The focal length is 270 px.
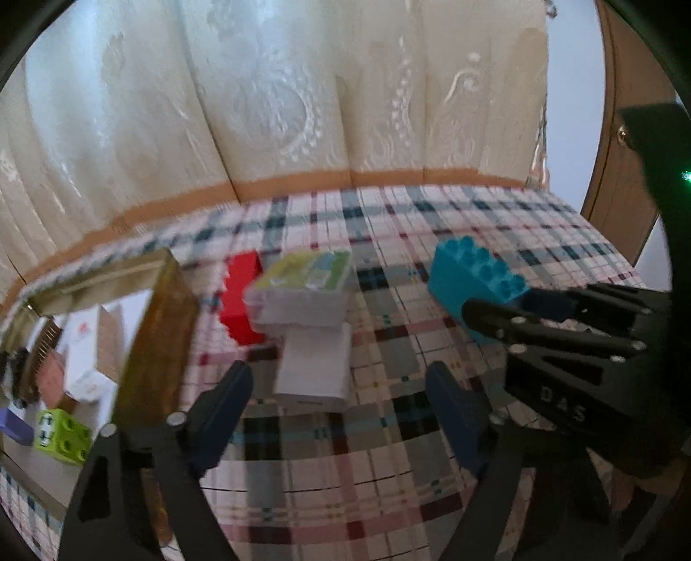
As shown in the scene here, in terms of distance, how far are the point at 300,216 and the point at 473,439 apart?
263 millimetres

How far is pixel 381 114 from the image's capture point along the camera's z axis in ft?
0.83

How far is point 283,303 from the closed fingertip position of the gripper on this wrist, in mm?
41

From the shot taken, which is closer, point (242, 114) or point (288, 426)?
point (288, 426)

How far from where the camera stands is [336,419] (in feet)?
0.42

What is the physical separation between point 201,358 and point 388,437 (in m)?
0.13

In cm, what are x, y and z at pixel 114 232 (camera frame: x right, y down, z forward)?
(-34.2, -9.6, 28.8)

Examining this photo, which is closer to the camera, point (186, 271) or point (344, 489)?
point (344, 489)

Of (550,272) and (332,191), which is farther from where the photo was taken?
(332,191)

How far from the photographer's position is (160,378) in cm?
12.0

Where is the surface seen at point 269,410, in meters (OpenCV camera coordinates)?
(-0.038, 0.064, 0.133)

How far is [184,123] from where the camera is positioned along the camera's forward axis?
213 mm

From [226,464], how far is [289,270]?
0.12 metres

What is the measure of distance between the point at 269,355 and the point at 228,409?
0.08m

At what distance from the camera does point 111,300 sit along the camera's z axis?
188 millimetres

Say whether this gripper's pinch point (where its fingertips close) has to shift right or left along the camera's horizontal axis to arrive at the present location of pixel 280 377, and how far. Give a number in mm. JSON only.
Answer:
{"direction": "left", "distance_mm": 29}

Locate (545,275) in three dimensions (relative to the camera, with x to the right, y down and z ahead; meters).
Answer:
(0.199, -0.019, 0.195)

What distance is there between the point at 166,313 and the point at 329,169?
0.25 m

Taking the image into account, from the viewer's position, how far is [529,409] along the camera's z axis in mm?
117

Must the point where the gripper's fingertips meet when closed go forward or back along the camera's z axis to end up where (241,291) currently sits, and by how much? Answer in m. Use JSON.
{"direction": "forward", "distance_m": 0.026}

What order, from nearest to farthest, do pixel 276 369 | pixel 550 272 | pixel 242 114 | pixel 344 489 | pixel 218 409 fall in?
pixel 218 409
pixel 344 489
pixel 276 369
pixel 550 272
pixel 242 114

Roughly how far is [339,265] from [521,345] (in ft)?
0.37

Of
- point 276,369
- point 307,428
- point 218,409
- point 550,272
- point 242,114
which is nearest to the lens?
point 218,409

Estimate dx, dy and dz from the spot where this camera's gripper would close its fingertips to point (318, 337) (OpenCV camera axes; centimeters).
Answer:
(-1.0, -1.2, 1.1)

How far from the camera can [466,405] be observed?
77 mm

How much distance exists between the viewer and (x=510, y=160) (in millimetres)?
298

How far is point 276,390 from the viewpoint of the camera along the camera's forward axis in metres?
0.12
